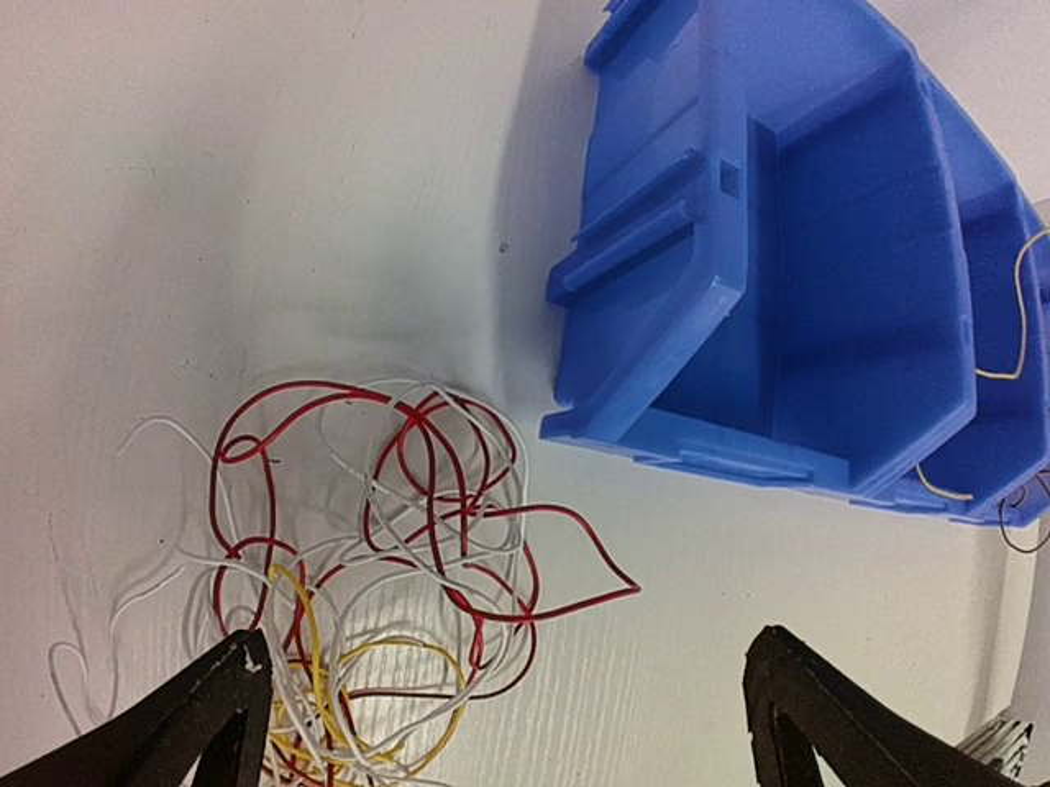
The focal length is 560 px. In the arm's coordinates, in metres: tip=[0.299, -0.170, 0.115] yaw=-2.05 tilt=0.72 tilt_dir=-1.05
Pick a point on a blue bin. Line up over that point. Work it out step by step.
Blue bin: at (760, 287)
Spot straight below the gripper: (378, 568)
Offset right in the picture: about 0.195 m
Offset up in the picture: about 0.132 m
Picture right, in the arm's axes = (cos(yaw), sin(yaw)) = (cos(-2.05), sin(-2.05)) = (-0.461, -0.887)
Picture up, in the arm's axes = (-sin(yaw), cos(yaw)) = (0.887, -0.461)
Move = offset right * picture right + offset up * picture up = 0.195 * (-0.461, -0.887) + 0.132 * (0.887, -0.461) = (0.027, -0.234) m
Target = tip + move = (0.299, -0.170) + (0.027, -0.234) = (0.326, -0.404) m
Length of the move = sqrt(0.027^2 + (-0.234)^2) = 0.236 m
Lined up already (within 0.02 m)? 0.236 >= 0.02, so no
